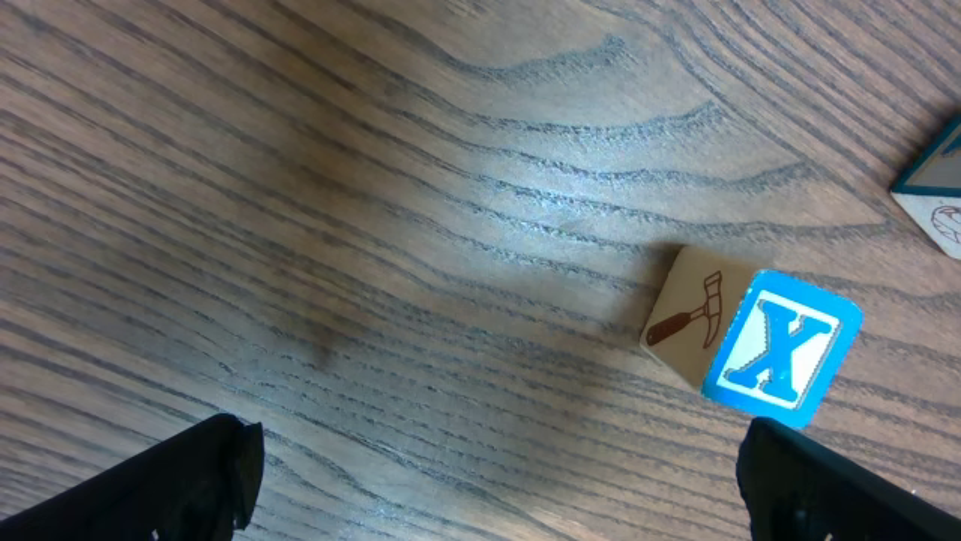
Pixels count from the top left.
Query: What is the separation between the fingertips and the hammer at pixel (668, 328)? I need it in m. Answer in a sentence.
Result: The fingertips are 0.06 m from the hammer at pixel (668, 328).
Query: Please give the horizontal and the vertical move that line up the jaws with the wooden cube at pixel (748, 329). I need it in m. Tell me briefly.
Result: 0.06 m to the right and 0.01 m up.
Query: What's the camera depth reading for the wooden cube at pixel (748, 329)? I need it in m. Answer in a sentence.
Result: The depth is 0.10 m.
